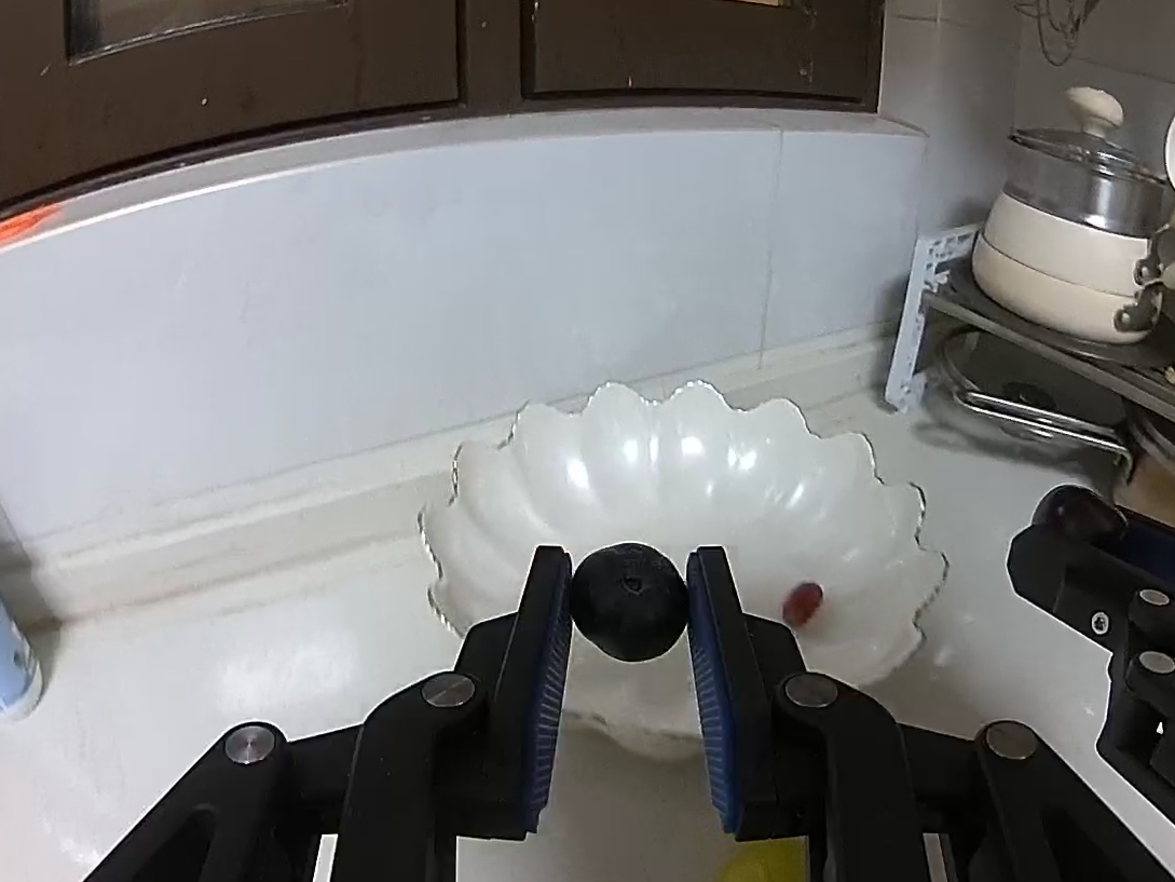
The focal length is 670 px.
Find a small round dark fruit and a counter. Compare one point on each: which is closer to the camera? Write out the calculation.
Small round dark fruit: pixel (626, 601), depth ≈ 11.4 cm
Counter: pixel (227, 679), depth ≈ 30.9 cm
Compare the depths: 11.4 < 30.9
Closer to the camera: small round dark fruit
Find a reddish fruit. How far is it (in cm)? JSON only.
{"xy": [804, 604], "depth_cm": 35.8}
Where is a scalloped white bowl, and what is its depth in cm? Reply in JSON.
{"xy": [691, 461], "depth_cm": 46.1}
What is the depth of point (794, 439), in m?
0.444
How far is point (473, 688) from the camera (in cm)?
7.6
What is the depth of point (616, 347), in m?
0.473
